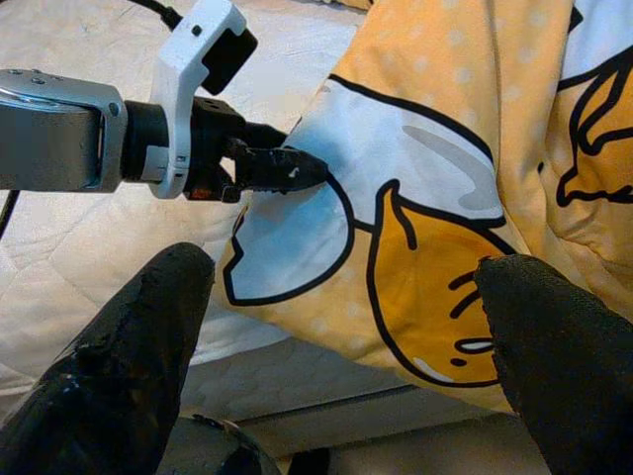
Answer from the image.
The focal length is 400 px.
How far does the camera sit from the surface at x=18, y=136? Roughly is fine. Write numbers in words.
=> Seventeen centimetres.
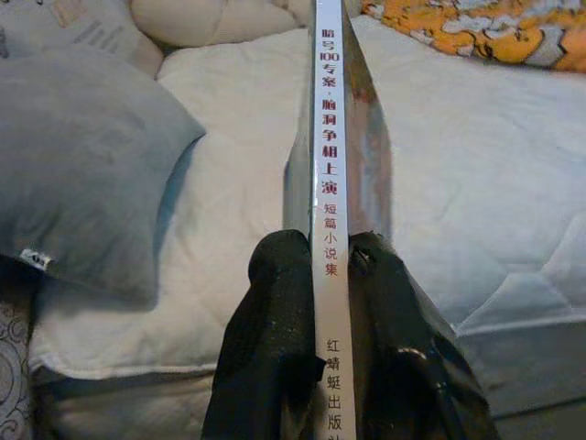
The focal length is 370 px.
How far does the camera sit from the surface at x=95, y=256? Roughly is fine. Write numbers in words.
=> Thirty-seven centimetres.
